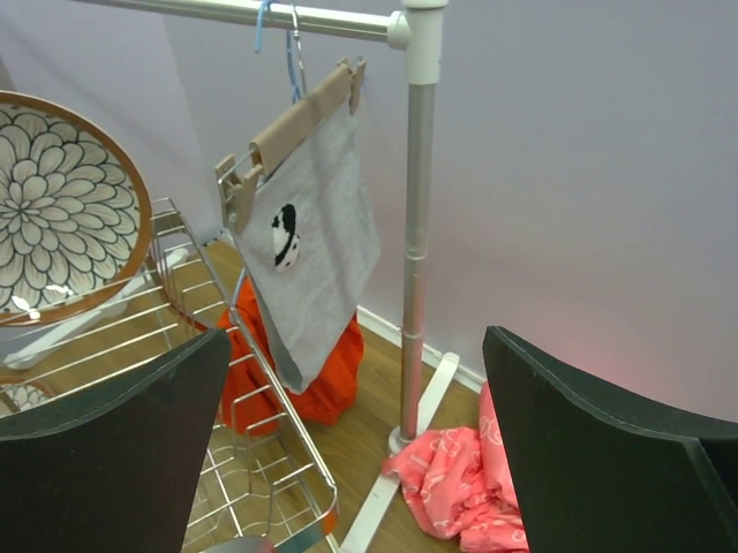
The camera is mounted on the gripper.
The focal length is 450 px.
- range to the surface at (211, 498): 61.4 cm
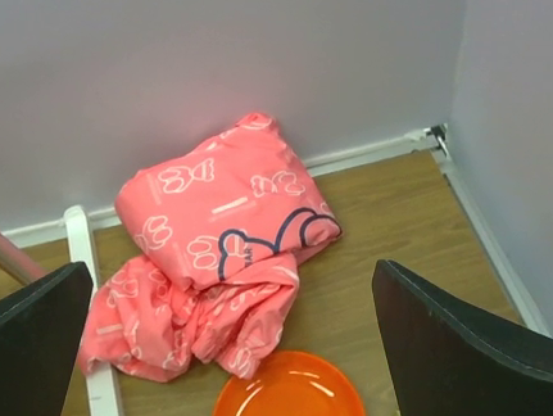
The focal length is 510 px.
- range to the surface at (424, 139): 71.9 cm
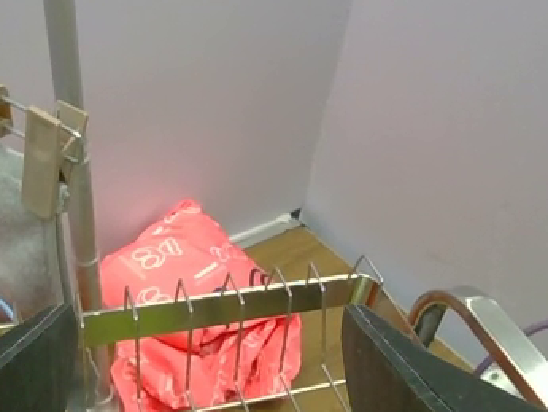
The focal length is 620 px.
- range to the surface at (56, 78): 43.0 cm
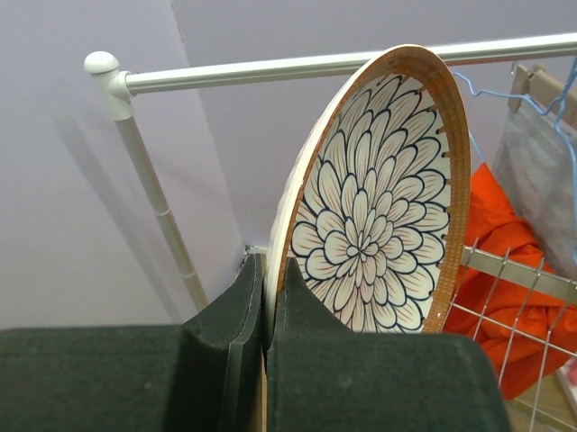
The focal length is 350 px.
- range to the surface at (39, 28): 36.4 cm
